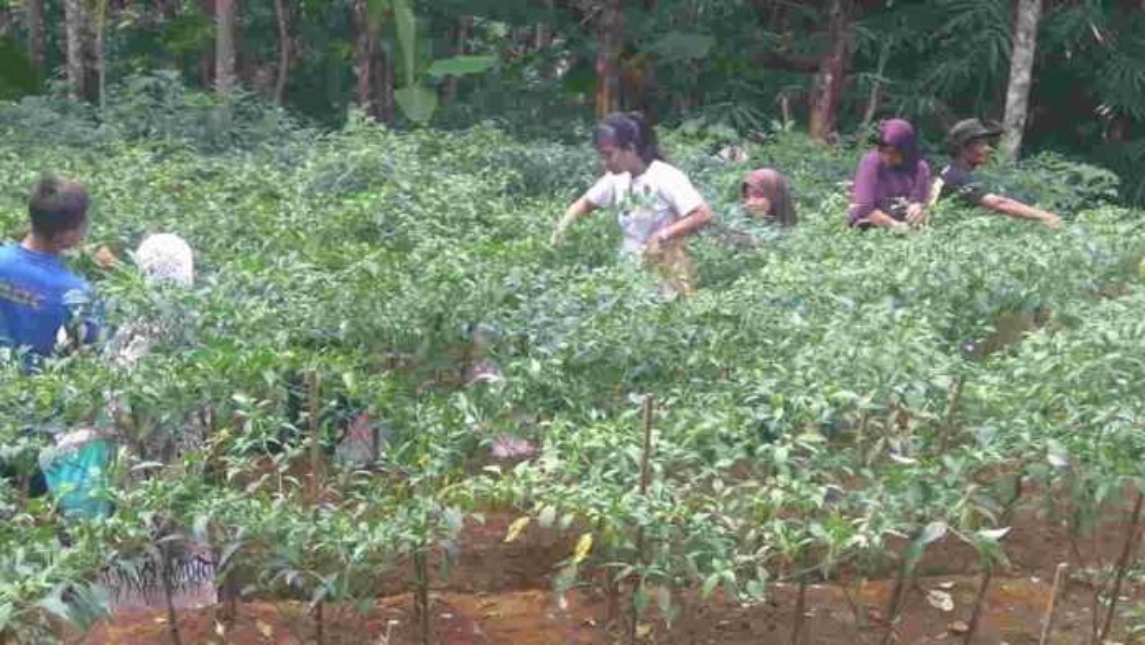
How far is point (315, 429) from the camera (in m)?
3.537
